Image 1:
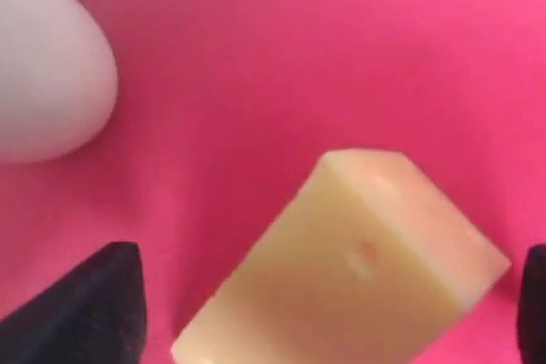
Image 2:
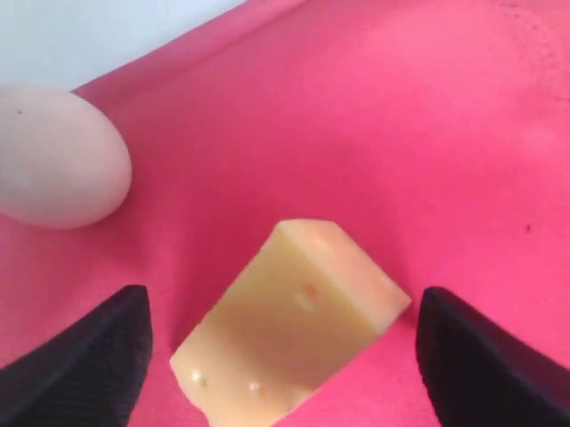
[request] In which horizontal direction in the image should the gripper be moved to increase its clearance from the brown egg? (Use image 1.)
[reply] right
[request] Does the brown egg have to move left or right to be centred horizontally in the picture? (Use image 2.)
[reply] right
